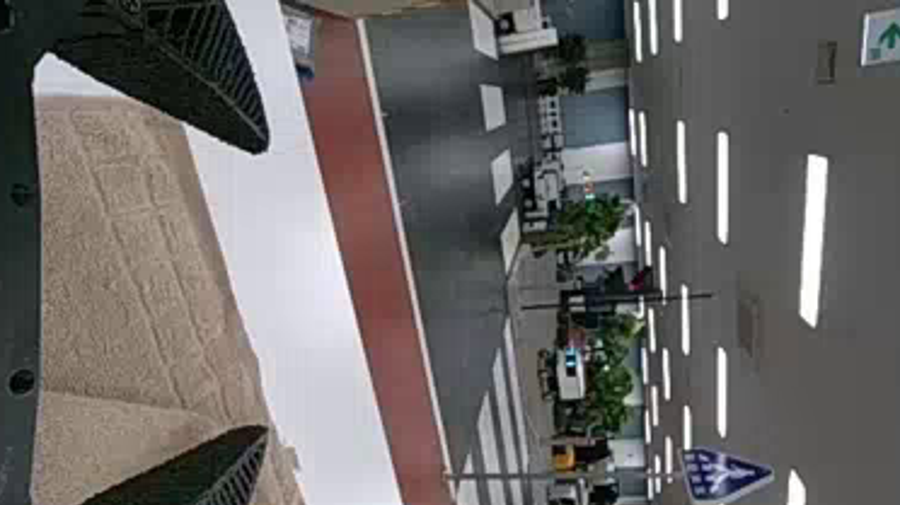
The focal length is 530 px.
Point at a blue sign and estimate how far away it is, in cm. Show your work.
Pixel: (727, 477)
Edges: (685, 477), (772, 477)
Apparent span = 772 - 685 = 87 px
Actual span ≈ 48.3 cm
Depth = focal length × actual span / apparent span = 530 × 48.3 / 87 = 294.2 cm
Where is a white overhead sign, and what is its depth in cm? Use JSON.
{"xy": [893, 32], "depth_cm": 239.6}
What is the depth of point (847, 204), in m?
3.278
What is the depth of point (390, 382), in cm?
302.8
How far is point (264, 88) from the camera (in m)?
0.427
